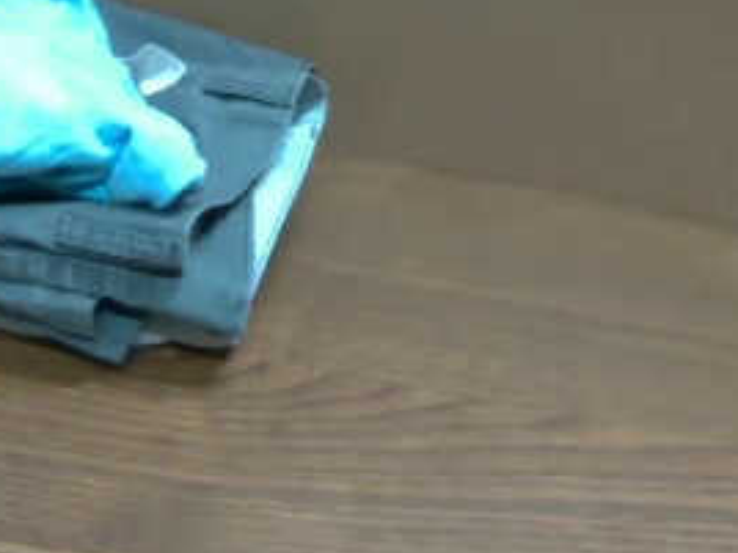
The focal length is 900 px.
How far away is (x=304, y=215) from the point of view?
523mm

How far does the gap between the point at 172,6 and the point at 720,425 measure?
410 millimetres

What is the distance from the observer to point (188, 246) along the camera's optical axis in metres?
0.358

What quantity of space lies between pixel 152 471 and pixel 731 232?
1.458 ft

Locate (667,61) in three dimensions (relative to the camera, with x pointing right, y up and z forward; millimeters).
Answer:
(192, 138, 564)

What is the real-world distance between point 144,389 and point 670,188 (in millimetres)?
400

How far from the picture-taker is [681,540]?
34.7 cm

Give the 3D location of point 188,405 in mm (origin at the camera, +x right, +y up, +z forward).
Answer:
(-73, -53, 368)

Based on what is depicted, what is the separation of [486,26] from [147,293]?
1.024 ft

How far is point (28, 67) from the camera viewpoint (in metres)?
0.360

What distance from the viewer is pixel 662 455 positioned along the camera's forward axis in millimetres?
390

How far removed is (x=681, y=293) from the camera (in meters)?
0.522

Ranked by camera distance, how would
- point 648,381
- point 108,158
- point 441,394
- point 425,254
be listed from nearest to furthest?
point 108,158 < point 441,394 < point 648,381 < point 425,254

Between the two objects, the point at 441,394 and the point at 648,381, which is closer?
the point at 441,394

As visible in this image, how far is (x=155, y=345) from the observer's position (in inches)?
15.65

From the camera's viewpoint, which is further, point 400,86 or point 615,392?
point 400,86

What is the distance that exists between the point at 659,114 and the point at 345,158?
0.691ft

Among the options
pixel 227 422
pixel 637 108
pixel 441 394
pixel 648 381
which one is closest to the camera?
pixel 227 422

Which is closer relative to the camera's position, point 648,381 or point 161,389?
point 161,389

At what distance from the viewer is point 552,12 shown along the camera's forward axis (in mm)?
554

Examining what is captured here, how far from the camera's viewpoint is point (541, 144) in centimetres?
60.2

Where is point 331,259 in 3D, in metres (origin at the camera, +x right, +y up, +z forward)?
(-0.019, 0.009, 0.485)

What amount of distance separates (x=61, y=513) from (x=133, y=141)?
13.5 centimetres
